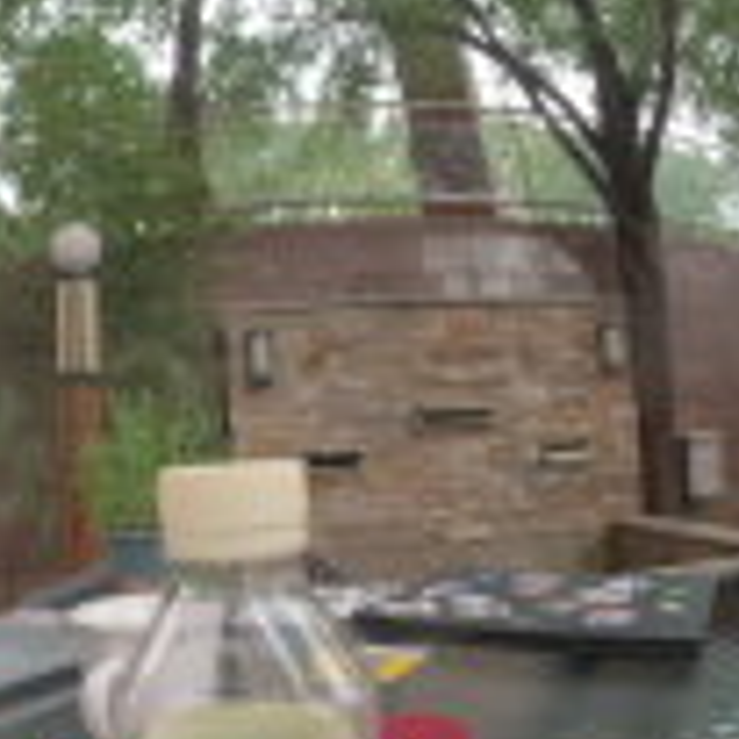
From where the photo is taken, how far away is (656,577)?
0.632 meters

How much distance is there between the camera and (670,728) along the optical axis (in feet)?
1.024

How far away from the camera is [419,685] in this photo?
43.7 centimetres

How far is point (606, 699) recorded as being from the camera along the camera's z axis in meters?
0.376

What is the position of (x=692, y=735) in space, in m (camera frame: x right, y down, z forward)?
(0.211, 0.203, 0.296)

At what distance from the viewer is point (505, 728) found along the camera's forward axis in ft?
1.131

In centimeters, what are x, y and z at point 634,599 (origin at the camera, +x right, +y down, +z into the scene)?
(27.4, 21.0, 55.5)

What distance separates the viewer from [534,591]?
0.628 m

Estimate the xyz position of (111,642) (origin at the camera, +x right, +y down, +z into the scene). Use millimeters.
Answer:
(-132, 139, 282)

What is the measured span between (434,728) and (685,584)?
0.377 meters

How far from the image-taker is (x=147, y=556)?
2.080 ft

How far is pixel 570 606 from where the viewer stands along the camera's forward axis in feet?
1.827

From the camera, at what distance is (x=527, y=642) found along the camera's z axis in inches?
19.78
